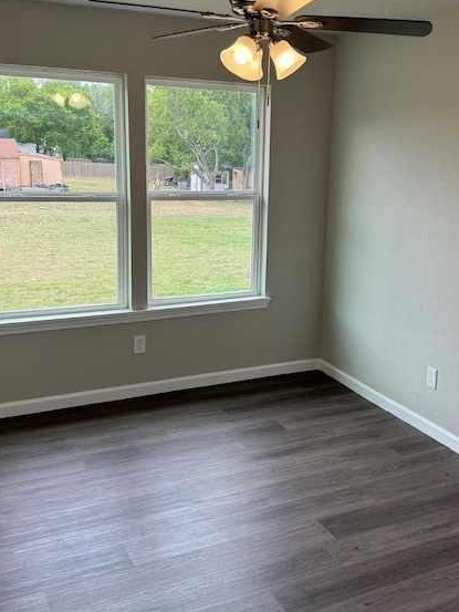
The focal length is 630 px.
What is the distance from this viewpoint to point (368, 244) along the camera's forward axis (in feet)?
13.8

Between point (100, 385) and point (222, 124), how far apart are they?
1.95 meters

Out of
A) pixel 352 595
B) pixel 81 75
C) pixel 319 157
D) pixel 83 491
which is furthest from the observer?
pixel 319 157

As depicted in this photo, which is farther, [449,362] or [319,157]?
[319,157]

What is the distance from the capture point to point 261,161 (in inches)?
173

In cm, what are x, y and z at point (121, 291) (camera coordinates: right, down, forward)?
(-72, -10, 422)

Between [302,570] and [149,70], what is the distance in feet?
9.85

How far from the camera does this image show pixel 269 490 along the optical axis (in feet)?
10.4

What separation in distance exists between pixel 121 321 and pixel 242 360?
38.8 inches

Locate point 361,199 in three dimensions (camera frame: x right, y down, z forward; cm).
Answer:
(91, -73, 424)

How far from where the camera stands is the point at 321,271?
475cm

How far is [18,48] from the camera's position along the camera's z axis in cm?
361

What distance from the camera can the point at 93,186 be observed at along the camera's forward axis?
4.00m

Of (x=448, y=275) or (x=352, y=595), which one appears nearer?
(x=352, y=595)

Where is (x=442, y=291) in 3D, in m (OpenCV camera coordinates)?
(1.25, -0.08, 3.58)

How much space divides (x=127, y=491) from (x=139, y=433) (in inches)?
25.9

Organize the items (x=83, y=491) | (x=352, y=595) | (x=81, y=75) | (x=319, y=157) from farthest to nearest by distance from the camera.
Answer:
(x=319, y=157), (x=81, y=75), (x=83, y=491), (x=352, y=595)

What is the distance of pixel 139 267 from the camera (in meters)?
4.18

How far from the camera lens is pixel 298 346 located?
4.83 meters

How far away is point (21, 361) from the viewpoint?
13.1 feet

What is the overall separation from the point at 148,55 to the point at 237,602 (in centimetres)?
312

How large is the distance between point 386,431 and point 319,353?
1.16 m

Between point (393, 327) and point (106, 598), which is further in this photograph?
point (393, 327)
